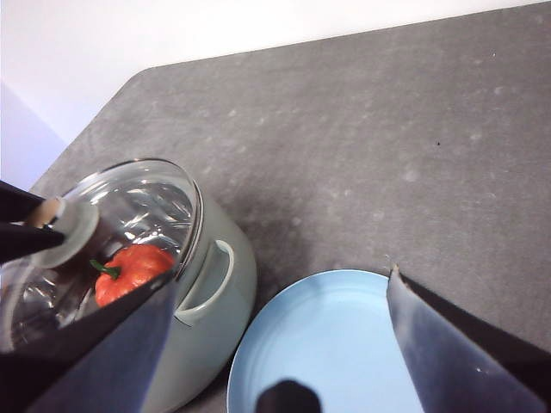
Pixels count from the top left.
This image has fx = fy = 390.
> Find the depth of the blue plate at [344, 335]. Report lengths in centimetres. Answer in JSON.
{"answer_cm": 36.6}
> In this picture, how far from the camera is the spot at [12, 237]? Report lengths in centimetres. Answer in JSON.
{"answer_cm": 28.9}
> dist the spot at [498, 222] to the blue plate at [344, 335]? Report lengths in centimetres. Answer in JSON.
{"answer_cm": 18.4}
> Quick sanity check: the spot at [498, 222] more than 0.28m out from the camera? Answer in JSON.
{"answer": true}
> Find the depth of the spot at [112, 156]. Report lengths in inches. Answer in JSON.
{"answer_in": 30.5}
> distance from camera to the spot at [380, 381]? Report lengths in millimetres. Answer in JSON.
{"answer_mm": 329}
